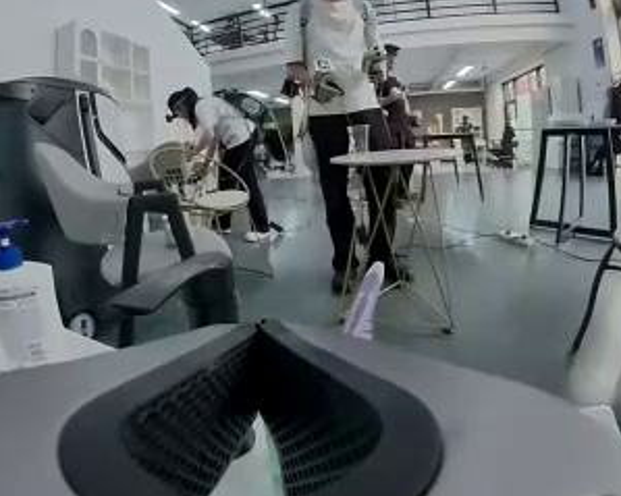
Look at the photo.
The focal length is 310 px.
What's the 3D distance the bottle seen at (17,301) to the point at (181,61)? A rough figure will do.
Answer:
4.2 m.
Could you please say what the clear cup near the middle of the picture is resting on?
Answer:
The clear cup is on the small round table with thin metal legs.
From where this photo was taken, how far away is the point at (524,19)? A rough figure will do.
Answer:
3.9 m.
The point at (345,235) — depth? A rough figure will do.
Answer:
1.6 m.
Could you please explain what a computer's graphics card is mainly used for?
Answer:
A graphics card mainly processes and renders the images that are shown on a display.
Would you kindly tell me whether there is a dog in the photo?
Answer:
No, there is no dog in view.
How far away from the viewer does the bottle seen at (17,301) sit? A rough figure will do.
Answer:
0.3 m.
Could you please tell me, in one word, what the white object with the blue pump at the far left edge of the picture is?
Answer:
Bottle
